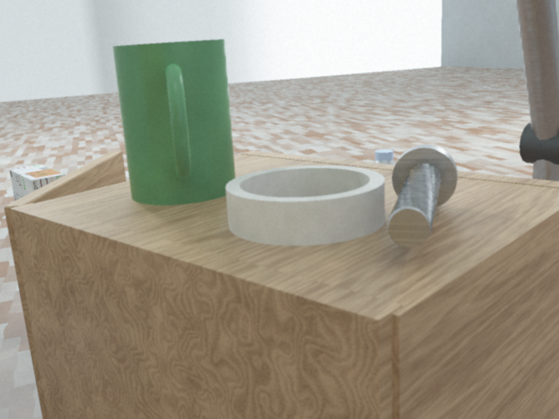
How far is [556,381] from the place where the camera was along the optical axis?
0.396 m

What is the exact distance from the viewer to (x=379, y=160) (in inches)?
40.15

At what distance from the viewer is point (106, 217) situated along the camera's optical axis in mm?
397

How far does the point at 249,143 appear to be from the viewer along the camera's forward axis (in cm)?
192.3

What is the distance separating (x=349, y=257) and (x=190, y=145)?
16.0 cm

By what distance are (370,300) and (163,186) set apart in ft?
0.691

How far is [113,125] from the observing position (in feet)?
8.558

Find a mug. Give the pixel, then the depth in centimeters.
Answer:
(155, 122), 40.4 centimeters

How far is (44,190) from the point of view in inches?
19.20

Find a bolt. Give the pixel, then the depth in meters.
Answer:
[420, 192], 0.301 meters

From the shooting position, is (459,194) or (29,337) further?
(29,337)

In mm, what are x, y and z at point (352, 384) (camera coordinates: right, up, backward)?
(29, -71, -247)

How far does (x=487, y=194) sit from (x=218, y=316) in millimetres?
203

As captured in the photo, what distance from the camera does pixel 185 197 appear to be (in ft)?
1.368

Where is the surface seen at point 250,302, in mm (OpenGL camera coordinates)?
(-13, -42, -277)

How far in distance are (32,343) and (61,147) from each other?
173.4cm

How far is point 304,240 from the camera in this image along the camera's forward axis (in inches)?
12.53
